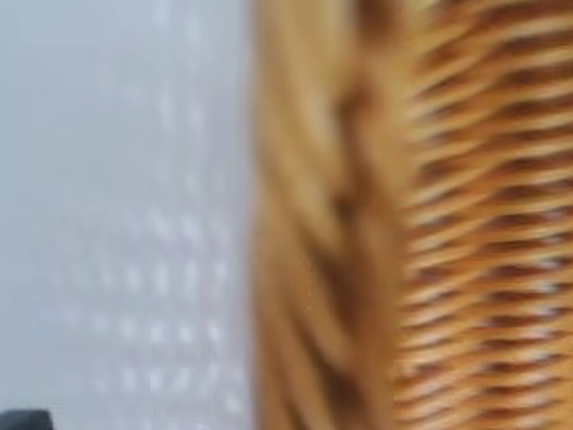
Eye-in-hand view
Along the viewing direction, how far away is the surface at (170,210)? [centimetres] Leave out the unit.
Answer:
17.4
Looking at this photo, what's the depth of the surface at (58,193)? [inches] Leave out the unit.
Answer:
6.7
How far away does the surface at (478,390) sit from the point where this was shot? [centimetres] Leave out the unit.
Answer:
19.1
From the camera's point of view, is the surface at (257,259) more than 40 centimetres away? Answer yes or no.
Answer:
No.
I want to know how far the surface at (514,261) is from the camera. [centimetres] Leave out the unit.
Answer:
17.9
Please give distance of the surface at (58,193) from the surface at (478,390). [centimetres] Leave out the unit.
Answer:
8.6
